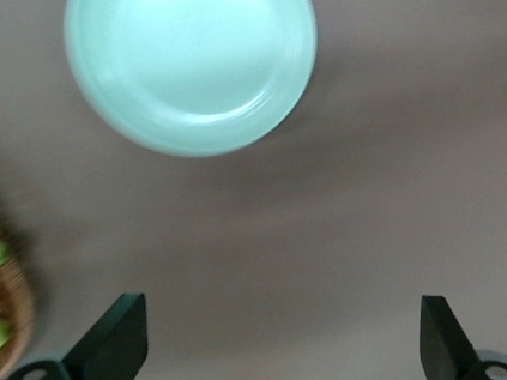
- If the gripper were to line up with the plate at (192, 19), would it shift left or right? Use a full sentence.
- Relative to the gripper, the plate at (192, 19) is on the left.
- Along the approach direction, how far must the gripper still advance to reach the plate at (192, 19)? Roughly is fine. Use a full sentence.
- To be level with the plate at (192, 19), the gripper must still advance 245 mm.
- To aim at the plate at (192, 19), must I shift up or down in what my camera sees? Use a full sentence.
- Going by the hand-eye camera, the hand must shift toward the plate at (192, 19) up.
